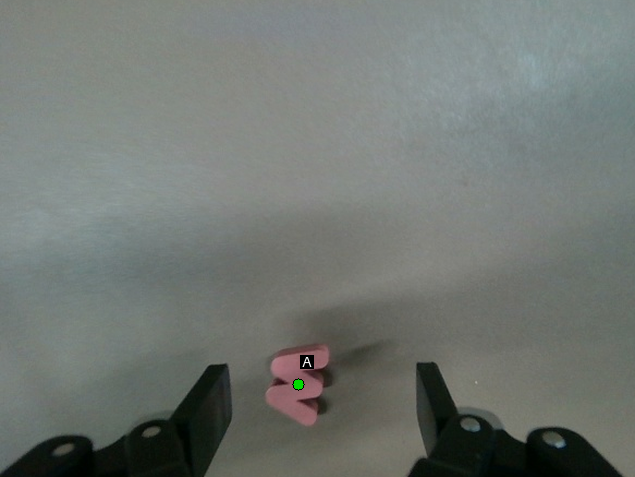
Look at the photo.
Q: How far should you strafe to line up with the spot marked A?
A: left 13 mm
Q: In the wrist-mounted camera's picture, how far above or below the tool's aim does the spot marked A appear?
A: down 15 mm
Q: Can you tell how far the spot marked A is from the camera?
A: approx. 188 mm
